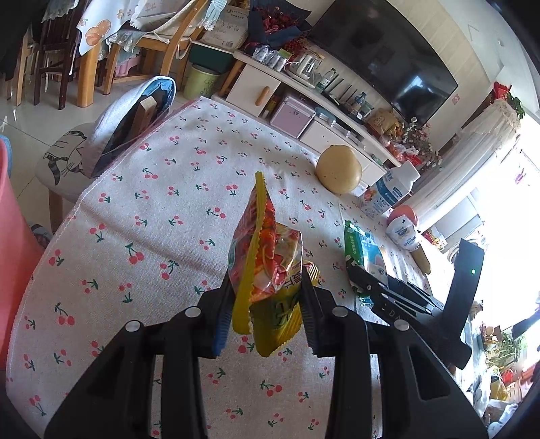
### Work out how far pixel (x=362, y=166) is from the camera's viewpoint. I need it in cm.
Around 140.3 centimeters.

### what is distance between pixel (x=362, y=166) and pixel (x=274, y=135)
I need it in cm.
Around 128.4 centimeters.

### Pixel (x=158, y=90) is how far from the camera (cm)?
Around 27.3 centimeters.

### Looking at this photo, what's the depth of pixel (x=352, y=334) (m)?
Around 0.061 meters.

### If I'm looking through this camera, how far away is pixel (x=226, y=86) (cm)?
Around 109.0 centimeters.

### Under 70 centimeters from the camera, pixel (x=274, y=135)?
Yep.

